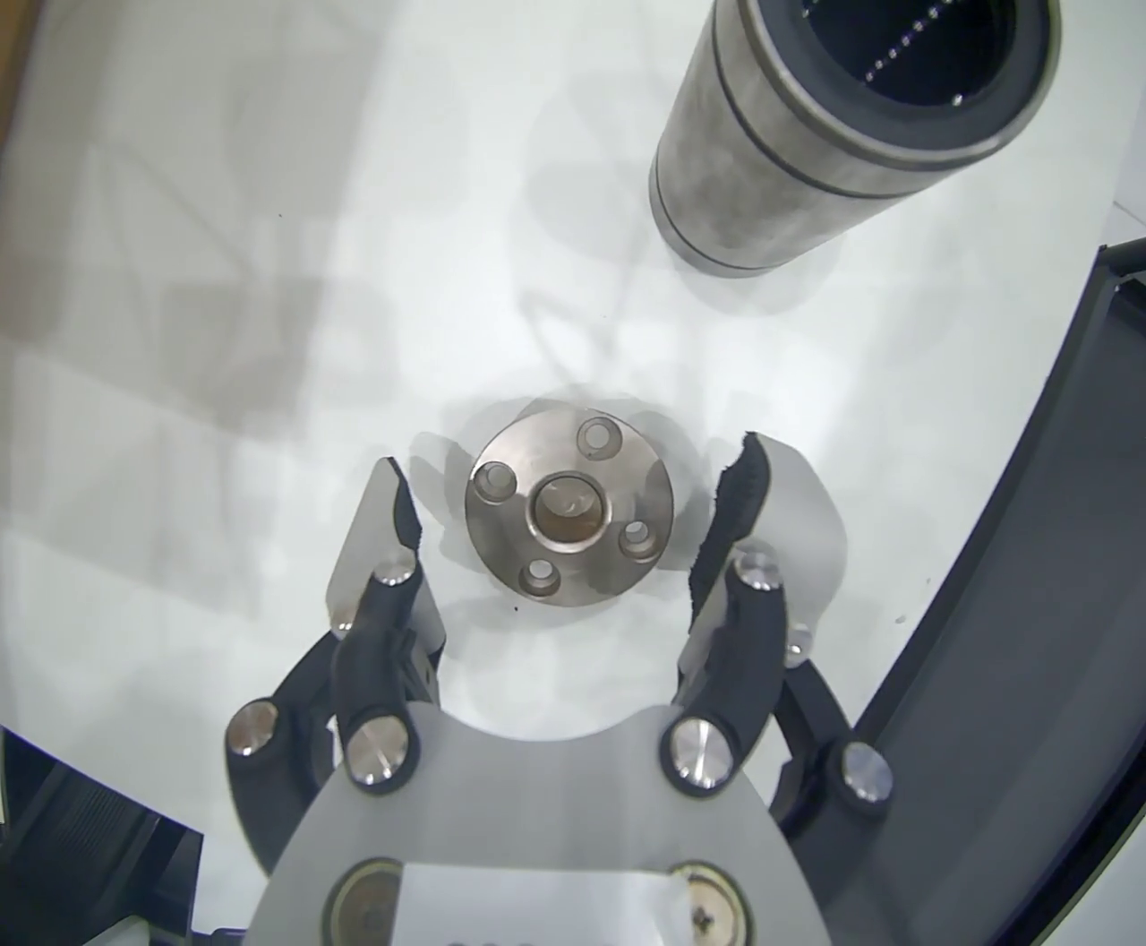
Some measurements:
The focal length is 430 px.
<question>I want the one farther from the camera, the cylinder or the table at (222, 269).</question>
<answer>The table is more distant.</answer>
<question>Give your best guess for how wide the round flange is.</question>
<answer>It measures about 52 millimetres.</answer>
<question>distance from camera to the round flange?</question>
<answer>I'd say 113 millimetres.</answer>
